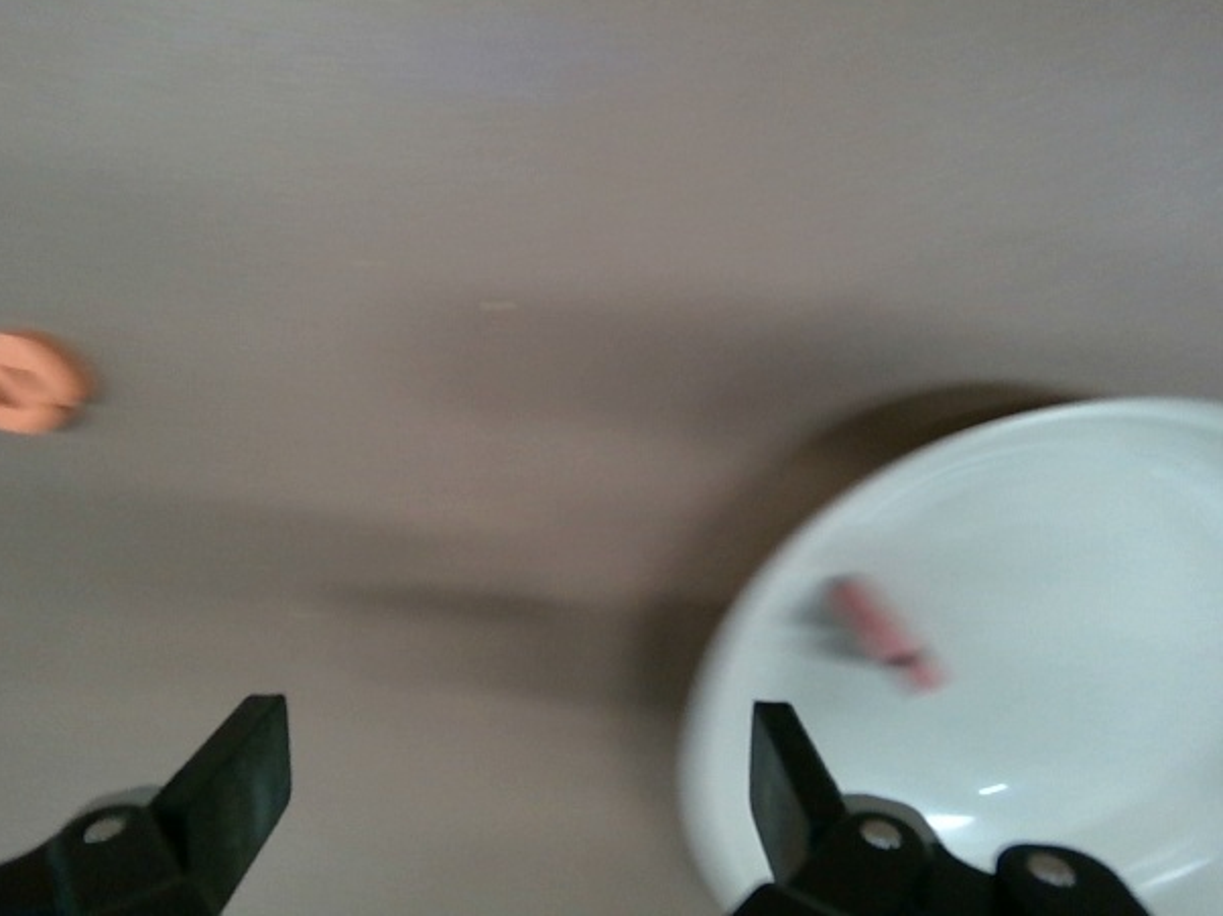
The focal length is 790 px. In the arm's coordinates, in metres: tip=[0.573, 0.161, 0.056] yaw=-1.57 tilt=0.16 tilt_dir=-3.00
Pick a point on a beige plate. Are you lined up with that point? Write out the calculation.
Beige plate: at (1020, 549)
Where the gripper would land: (532, 583)
Gap right in the picture ≈ 0.138 m
Gap up in the picture ≈ 0.008 m
Picture right, in the arm's axes = (cos(yaw), sin(yaw)) = (cos(-1.57), sin(-1.57)) = (0.001, -1.000)
Picture up, in the arm's axes = (-sin(yaw), cos(yaw)) = (1.000, 0.001)
Move = gap right · picture right + gap up · picture up = 0.138 · (0.001, -1.000) + 0.008 · (1.000, 0.001) = (0.008, -0.138) m
Target = tip + move = (0.573, 0.161) + (0.008, -0.138) = (0.581, 0.023) m
Distance to move = √(0.008² + (-0.138)²) = 0.138 m
Lined up (within 0.02 m)? 0.138 ≥ 0.02, so no
